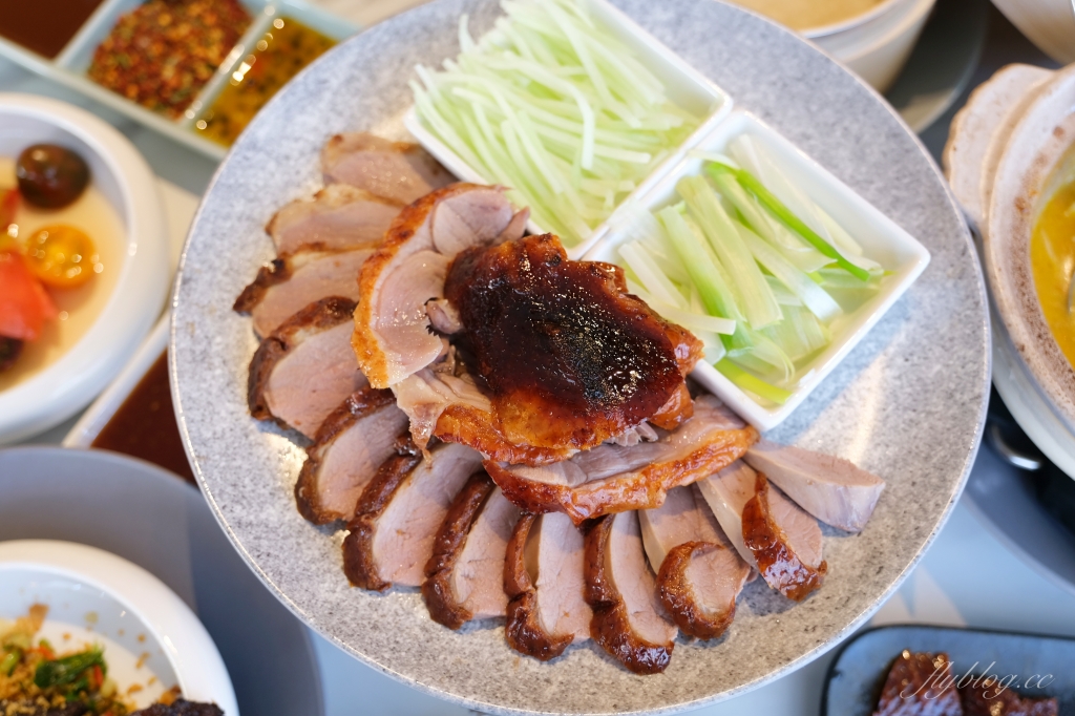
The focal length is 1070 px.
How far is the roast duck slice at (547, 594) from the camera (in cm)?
36.6
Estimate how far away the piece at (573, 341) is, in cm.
38.4
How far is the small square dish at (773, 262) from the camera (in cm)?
41.2
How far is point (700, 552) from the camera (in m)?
0.357
